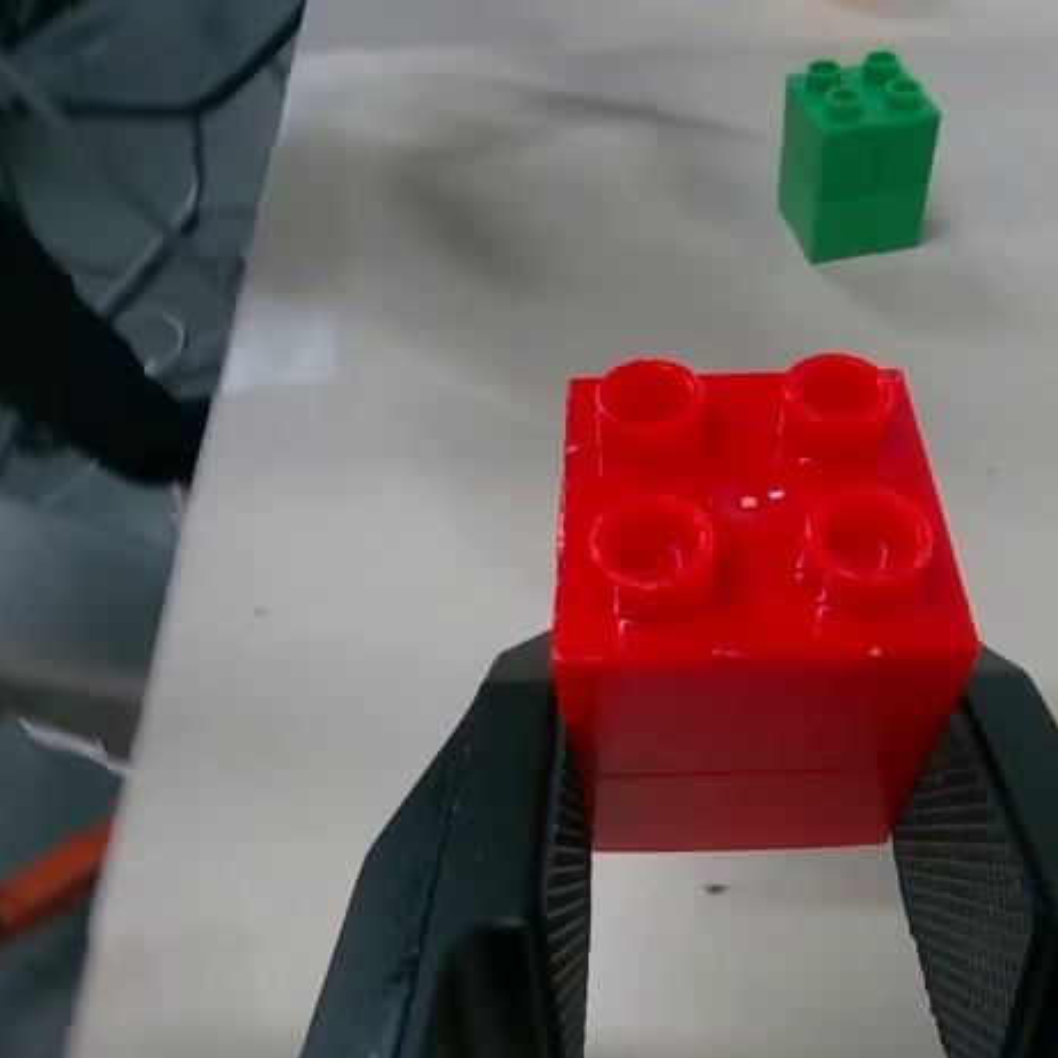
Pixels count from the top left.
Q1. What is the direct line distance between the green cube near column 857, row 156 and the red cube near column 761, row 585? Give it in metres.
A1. As the crow flies, the green cube near column 857, row 156 to the red cube near column 761, row 585 is 0.185 metres.

